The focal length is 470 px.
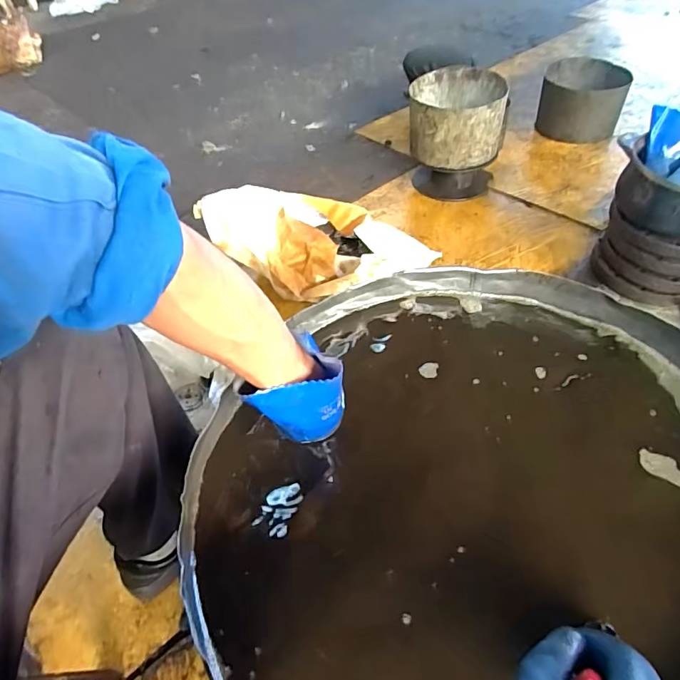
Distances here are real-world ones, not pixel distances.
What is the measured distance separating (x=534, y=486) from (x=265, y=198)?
1052 mm

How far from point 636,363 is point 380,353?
30.1 cm

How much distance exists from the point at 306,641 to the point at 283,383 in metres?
0.22

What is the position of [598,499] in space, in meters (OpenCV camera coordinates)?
(0.252, 0.156, 0.463)

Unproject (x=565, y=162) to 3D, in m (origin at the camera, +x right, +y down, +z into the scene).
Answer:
(0.739, -0.583, 1.552)

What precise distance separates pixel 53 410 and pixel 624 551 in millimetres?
556

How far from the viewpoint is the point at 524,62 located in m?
2.13

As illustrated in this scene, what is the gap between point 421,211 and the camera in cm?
148.7

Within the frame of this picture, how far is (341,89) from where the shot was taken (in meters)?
2.17

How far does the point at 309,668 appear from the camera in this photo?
38.1 centimetres

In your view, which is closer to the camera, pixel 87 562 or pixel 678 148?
pixel 87 562

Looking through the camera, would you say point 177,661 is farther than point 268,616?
Yes

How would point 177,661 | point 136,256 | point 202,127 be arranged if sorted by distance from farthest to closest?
1. point 202,127
2. point 177,661
3. point 136,256

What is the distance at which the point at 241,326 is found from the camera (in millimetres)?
396

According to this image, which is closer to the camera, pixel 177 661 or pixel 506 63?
pixel 177 661

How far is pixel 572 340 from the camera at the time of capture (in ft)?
1.97

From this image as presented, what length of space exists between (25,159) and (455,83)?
151.3 centimetres

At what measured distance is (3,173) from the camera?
0.773ft

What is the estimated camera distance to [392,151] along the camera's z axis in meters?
1.80

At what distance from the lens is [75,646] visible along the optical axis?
29.51 inches

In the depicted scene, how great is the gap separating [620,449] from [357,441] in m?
0.27

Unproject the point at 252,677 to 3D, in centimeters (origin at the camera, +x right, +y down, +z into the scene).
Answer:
(-7.0, 26.9, 37.8)

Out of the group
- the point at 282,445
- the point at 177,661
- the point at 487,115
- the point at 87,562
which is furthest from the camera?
the point at 487,115
